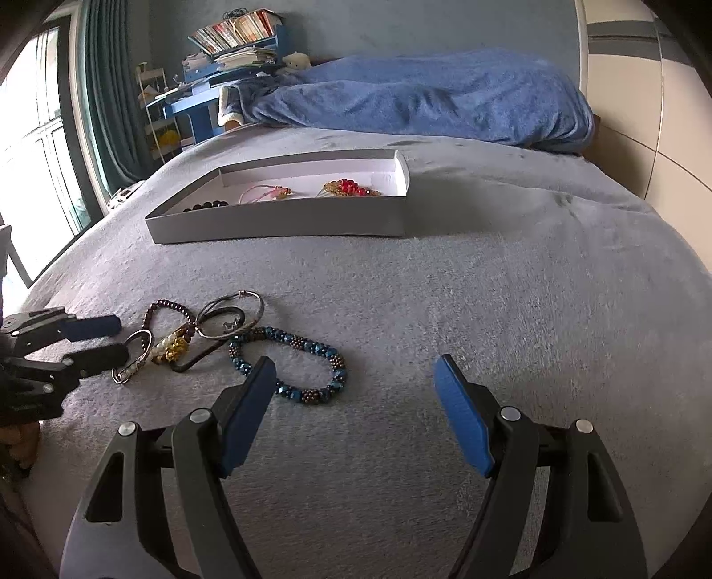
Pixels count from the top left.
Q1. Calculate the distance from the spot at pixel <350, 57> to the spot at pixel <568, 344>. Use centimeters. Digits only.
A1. 132.8

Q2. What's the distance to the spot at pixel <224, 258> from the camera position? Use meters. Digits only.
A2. 0.230

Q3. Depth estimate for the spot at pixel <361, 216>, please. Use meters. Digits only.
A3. 0.224

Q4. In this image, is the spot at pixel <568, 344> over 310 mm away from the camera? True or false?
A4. false

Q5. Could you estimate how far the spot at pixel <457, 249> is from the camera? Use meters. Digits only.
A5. 0.216

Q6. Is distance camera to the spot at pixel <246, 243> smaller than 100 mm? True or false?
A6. false

